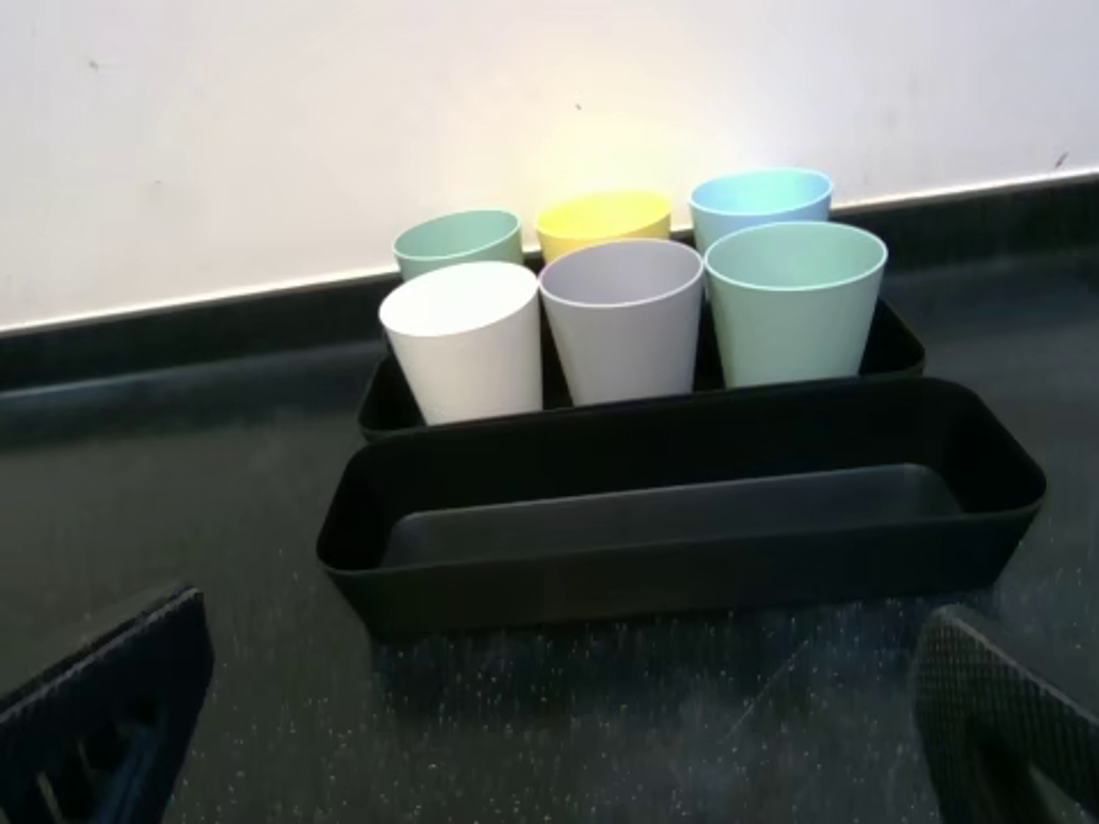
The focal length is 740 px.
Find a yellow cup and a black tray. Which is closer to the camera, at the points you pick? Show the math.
Yellow cup: at (612, 214), depth ≈ 43.8 cm
Black tray: at (836, 490), depth ≈ 32.1 cm
Comparison: 32.1 < 43.8
Closer: black tray
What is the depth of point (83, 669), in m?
0.074
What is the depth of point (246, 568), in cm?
34.9
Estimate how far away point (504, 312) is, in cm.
35.5
